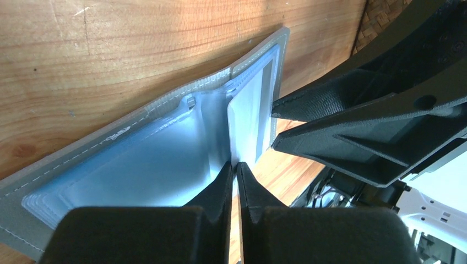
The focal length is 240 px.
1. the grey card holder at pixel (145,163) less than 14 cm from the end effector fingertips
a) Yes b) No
a
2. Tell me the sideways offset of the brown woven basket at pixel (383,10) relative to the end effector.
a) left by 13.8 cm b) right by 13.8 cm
b
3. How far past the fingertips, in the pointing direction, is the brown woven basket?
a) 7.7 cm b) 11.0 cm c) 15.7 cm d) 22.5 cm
c
